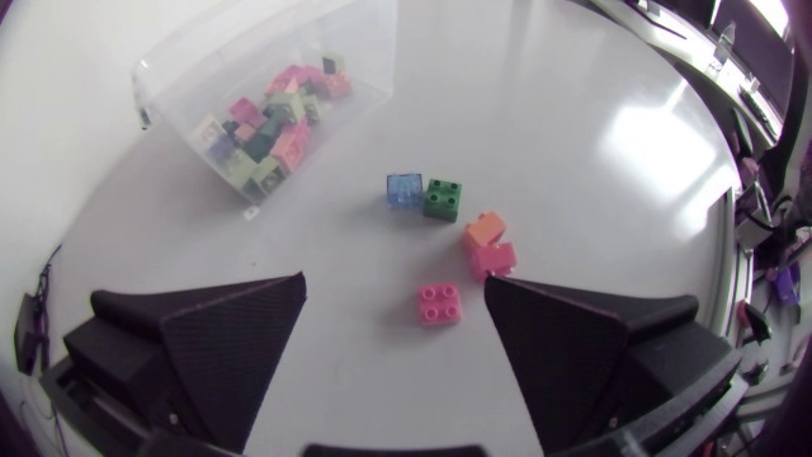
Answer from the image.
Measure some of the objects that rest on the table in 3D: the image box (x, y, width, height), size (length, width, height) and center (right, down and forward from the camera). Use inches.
- orange toy brick: [463, 212, 43, 38]; [1.3, 1.0, 1.2]; [2.6, 0.3, 9.6] in
- translucent blue toy brick: [387, 174, 35, 35]; [1.2, 0.8, 1.2]; [0.0, -1.2, 10.5] in

